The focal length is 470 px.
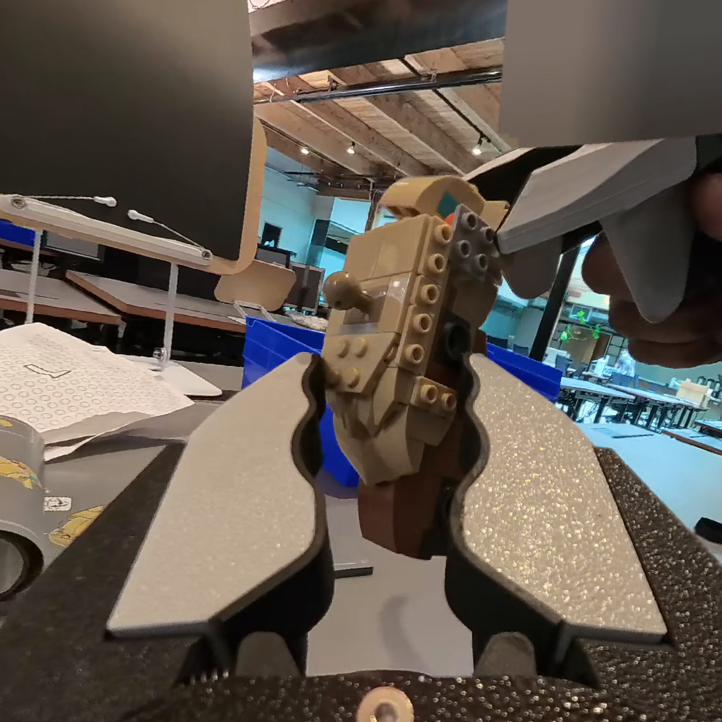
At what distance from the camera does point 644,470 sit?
125.7cm

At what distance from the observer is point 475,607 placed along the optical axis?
2.66 inches

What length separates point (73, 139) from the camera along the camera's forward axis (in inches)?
21.90

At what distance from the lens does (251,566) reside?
0.222ft

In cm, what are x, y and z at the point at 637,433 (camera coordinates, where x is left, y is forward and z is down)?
(-138.6, 222.0, 37.8)

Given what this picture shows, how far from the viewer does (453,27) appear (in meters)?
2.63

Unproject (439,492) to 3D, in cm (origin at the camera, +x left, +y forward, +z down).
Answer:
(-2.3, 12.9, 3.8)

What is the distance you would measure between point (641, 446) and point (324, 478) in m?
1.75

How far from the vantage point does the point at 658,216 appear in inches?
5.38

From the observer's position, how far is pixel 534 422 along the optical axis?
0.10m

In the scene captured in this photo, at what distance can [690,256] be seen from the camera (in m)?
0.16

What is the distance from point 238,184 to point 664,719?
713 millimetres

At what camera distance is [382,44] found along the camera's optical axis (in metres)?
3.04

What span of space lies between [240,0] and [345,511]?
0.75 metres

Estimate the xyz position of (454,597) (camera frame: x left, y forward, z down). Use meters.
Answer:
(-0.015, 0.071, 0.038)
